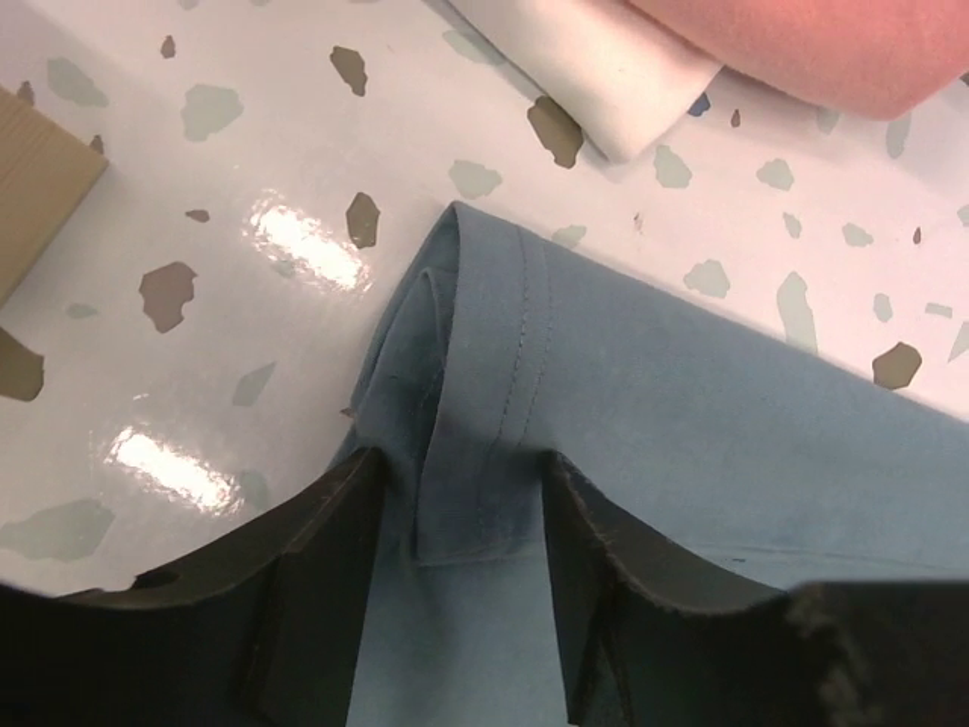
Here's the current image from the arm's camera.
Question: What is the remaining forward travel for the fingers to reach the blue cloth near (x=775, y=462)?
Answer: 1.0 cm

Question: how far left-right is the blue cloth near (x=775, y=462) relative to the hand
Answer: 8.8 cm right

